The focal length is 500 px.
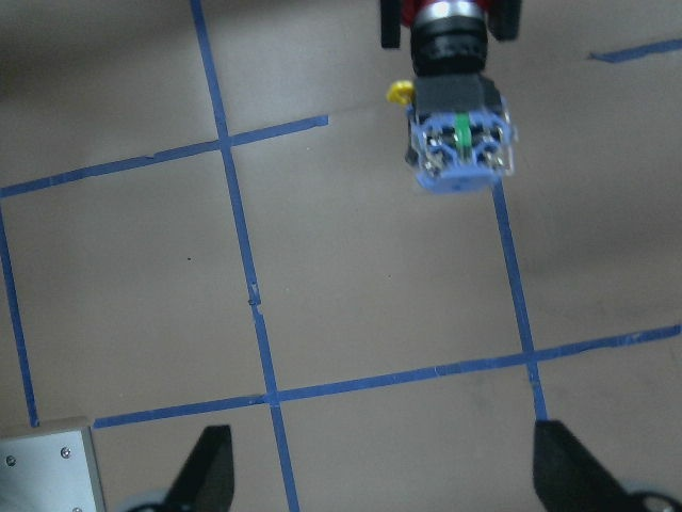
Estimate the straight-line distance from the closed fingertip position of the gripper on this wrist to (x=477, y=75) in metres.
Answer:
0.20

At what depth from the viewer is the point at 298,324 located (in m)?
0.47

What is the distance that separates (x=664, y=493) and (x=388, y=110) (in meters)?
0.42

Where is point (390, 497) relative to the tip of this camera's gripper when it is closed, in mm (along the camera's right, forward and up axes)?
(32, 299, -166)

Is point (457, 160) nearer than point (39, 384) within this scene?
Yes

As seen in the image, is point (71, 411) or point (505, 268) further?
point (71, 411)

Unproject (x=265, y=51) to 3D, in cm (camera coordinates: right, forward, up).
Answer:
(-7.3, 46.7, 19.3)

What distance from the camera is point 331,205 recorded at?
0.46 meters

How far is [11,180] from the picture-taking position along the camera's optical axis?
19.56 inches

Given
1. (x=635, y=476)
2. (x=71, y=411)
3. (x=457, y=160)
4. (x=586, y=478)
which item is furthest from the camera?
(x=71, y=411)

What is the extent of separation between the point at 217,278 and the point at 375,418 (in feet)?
0.65

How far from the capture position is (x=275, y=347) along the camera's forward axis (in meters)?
0.47

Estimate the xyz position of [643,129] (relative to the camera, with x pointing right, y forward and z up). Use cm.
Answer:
(26.2, 43.2, 11.1)

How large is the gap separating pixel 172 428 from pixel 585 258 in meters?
0.42

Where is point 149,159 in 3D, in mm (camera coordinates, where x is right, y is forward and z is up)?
(-188, 481, 94)

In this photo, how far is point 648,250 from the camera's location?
0.43 m

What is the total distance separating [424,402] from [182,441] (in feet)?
0.77

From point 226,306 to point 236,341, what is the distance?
3.5cm

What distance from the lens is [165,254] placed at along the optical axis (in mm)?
480

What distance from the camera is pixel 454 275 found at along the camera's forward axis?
451 millimetres

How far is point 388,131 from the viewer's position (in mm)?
456

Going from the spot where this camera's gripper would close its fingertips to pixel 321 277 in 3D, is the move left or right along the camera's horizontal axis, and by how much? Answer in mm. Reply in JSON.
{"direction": "left", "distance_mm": 32}

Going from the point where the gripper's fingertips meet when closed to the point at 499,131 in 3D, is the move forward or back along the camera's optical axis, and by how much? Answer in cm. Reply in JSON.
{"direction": "forward", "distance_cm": 9.7}

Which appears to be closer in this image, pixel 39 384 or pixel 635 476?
pixel 635 476

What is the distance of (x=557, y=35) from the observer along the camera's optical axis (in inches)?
17.26

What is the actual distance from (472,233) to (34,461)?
1.567 feet

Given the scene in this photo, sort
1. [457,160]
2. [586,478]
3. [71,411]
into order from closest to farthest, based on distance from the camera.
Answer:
[586,478] → [457,160] → [71,411]
